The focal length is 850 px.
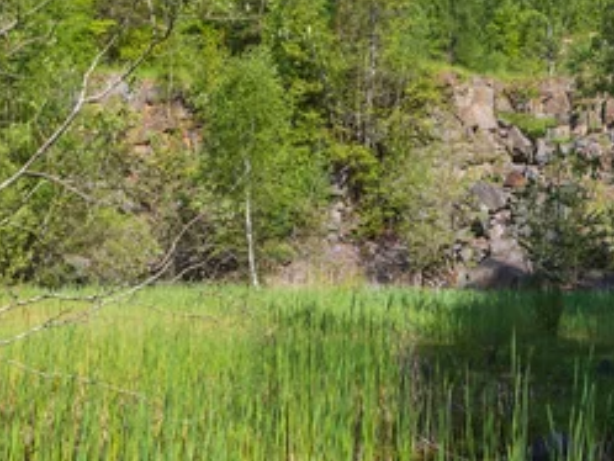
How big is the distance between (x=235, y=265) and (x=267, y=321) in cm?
1629

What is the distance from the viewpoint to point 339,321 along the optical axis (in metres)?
9.81

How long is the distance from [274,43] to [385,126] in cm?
479

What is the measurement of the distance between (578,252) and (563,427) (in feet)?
46.1

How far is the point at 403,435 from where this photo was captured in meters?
5.04

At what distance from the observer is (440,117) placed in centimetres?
2944

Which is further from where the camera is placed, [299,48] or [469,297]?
[299,48]

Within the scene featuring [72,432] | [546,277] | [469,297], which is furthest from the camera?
[546,277]

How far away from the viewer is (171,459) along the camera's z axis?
3.72m

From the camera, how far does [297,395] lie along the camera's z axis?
593 centimetres

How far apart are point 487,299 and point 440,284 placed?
1100cm

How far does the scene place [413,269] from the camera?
26.2 m

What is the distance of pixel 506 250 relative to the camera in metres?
26.1

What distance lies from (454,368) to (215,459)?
5767 mm

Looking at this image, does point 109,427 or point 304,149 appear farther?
point 304,149

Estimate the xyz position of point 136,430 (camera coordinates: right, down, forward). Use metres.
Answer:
(-0.80, 0.95, 4.24)

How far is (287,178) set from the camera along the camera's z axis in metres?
23.9

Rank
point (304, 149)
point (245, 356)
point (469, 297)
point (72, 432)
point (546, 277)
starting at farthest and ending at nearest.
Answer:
point (304, 149)
point (546, 277)
point (469, 297)
point (245, 356)
point (72, 432)

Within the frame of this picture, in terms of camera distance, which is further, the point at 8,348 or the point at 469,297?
the point at 469,297

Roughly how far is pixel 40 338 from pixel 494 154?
23.3m

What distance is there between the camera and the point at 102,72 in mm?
24294

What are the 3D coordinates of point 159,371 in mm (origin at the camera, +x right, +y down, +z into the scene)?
(-1014, 965, 6120)

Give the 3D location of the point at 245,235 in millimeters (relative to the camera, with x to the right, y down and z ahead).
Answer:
(-1624, 101, 23354)
